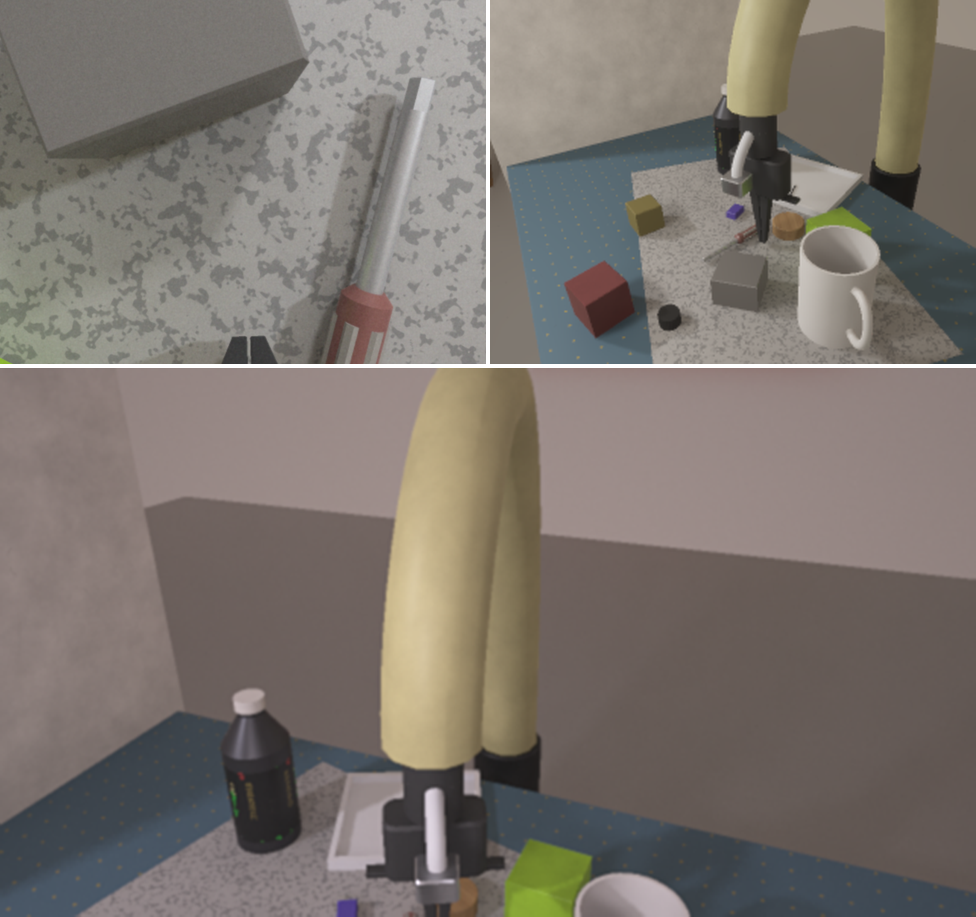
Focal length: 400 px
The point at <54, 306> has a depth from the camera of 5 inches.
The distance between the lens and the screwdriver at <366, 297> is 5 inches.
From where the picture was taken, the block at <143, 59> is about 3 inches away.
The point at <67, 351> sits 5 inches from the camera.
The distance from the camera to the point at <105, 191> comes out to 5 inches.
The range from the camera to the point at <394, 277> is 5 inches.
